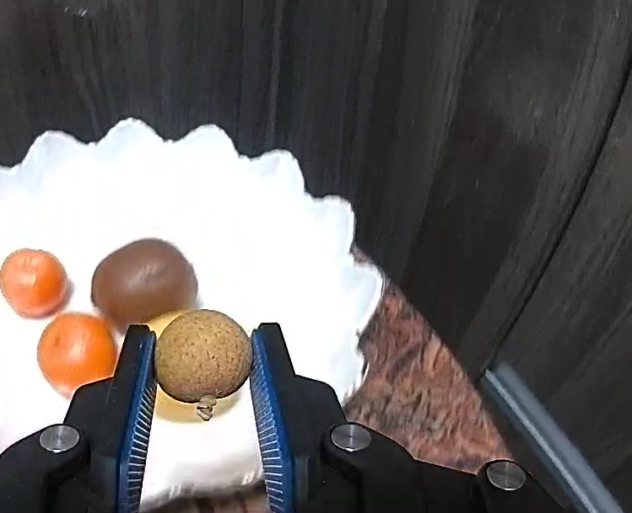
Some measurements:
what's the real distance point (420,330) to point (271,315) about 9.5 centimeters
what's the real distance point (69,226) to point (340,350) about 21.2 centimeters
what's the real distance point (467,261) to point (327,5) about 26.2 centimeters
For my depth test, please say which of point (271,315) and point (467,261) is the farther object. point (467,261)
Point (69,226) and point (327,5): which one is nearer to the camera? point (69,226)
What's the range from the camera to point (420,330)? about 32.5 centimeters
Estimate how far from the lens point (114,328) is. about 27.8 centimeters
Depth of point (340,350) from the viewer? about 26.4 centimeters
